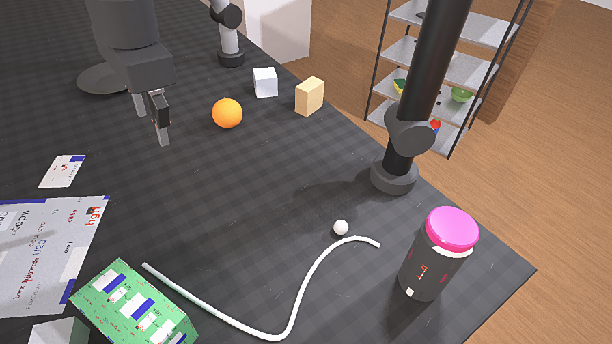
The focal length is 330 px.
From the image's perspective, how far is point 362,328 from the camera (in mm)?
455

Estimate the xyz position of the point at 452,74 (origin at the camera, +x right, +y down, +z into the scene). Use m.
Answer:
(0.682, -0.456, 1.550)

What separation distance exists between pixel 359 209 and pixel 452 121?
123.7 centimetres

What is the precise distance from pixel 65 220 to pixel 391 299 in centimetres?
54.3

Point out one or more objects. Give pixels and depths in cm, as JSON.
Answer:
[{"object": "box", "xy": [132, 309], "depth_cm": 38.7}, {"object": "jar", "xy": [438, 252], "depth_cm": 39.4}]

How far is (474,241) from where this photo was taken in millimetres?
383

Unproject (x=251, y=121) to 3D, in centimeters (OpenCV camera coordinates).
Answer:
(-12.6, -11.5, 76.2)

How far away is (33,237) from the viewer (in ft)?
1.749

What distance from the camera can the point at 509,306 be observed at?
1.202 metres

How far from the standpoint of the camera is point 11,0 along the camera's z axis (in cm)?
120.1

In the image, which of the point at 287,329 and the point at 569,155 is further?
the point at 569,155

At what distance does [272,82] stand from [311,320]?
55.5 centimetres

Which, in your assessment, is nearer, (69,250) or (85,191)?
(69,250)

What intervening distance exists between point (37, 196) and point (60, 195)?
0.037 meters

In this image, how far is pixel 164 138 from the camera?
0.494m

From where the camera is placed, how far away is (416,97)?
0.493 meters

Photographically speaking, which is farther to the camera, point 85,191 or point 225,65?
point 225,65

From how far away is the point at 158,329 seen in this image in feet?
1.224
